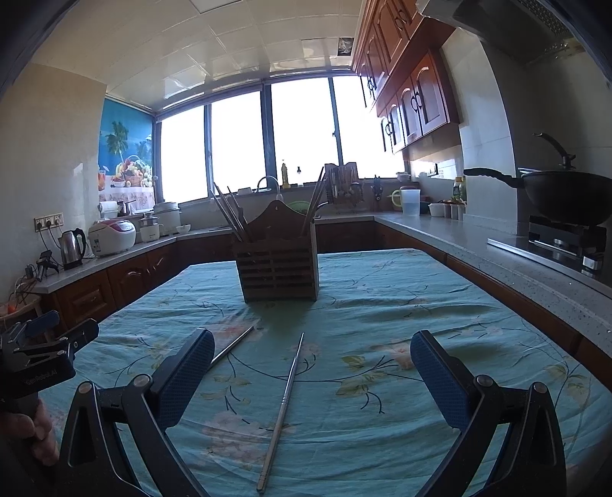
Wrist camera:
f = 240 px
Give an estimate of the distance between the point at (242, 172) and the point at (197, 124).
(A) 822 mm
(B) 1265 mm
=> (A) 822 mm
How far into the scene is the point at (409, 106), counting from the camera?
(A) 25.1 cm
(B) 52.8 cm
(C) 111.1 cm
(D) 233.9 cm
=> (C) 111.1 cm
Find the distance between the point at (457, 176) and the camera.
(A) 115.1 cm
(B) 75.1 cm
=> (A) 115.1 cm
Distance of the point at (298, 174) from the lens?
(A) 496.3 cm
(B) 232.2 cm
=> (B) 232.2 cm
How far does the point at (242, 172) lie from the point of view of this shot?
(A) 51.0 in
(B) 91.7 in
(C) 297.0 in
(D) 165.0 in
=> (B) 91.7 in
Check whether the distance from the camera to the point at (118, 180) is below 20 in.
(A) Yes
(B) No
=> (B) No
